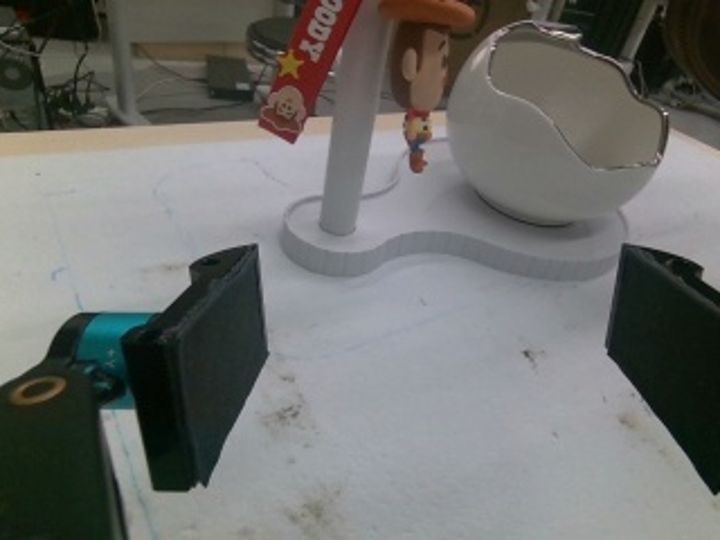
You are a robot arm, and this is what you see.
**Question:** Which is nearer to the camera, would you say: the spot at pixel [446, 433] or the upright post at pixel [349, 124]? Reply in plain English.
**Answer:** Going with the spot at pixel [446, 433].

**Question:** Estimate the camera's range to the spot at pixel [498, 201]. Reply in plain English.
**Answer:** 29.7 cm, roughly.

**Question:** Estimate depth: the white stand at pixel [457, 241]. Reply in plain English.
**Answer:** Depth: 28.7 cm.

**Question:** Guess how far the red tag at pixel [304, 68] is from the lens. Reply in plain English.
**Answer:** Somewhere near 19.1 cm.

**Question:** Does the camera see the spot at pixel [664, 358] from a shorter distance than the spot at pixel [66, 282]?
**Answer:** Yes.

